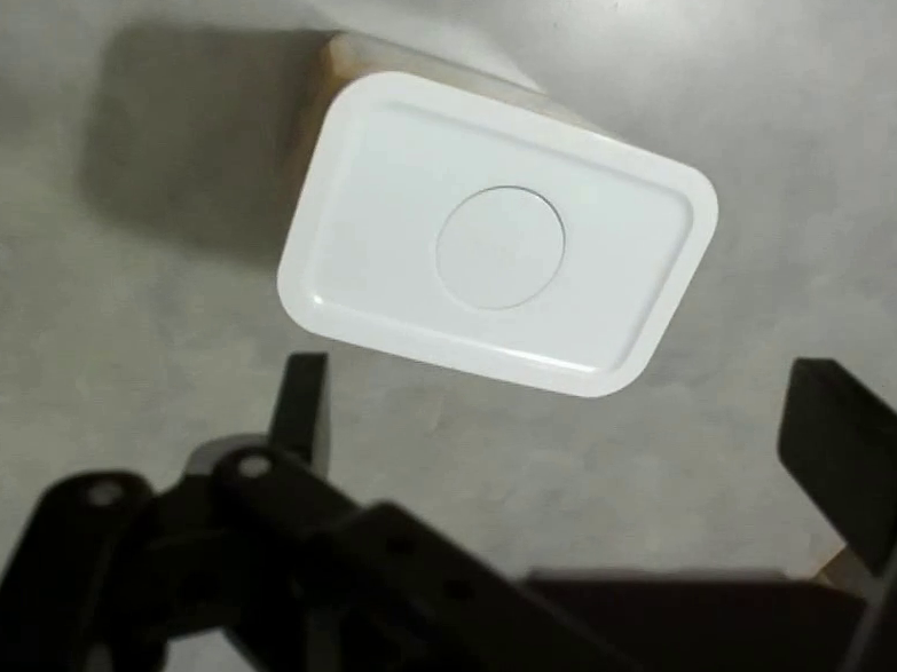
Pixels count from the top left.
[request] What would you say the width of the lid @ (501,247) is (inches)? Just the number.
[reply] 4.2
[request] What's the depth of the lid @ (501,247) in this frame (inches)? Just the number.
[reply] 12.6
